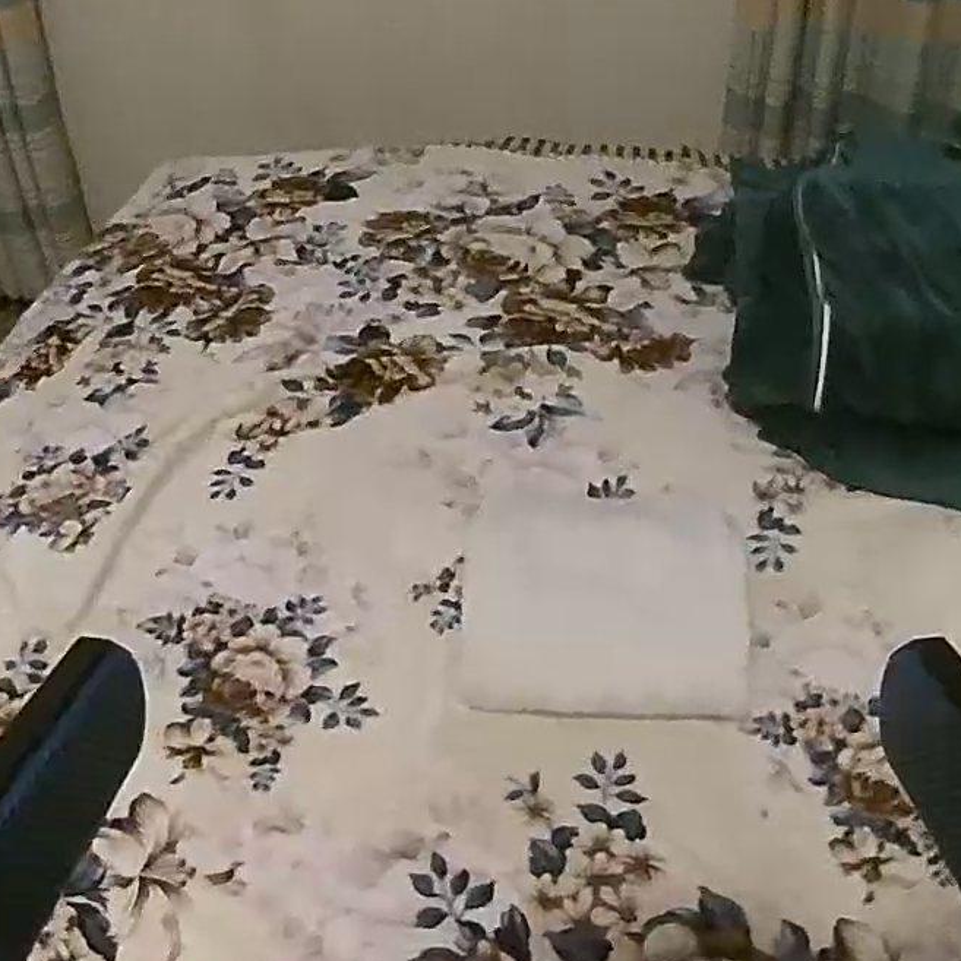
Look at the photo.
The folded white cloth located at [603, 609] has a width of 257 mm.
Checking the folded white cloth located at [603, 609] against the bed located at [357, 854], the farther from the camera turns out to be the folded white cloth.
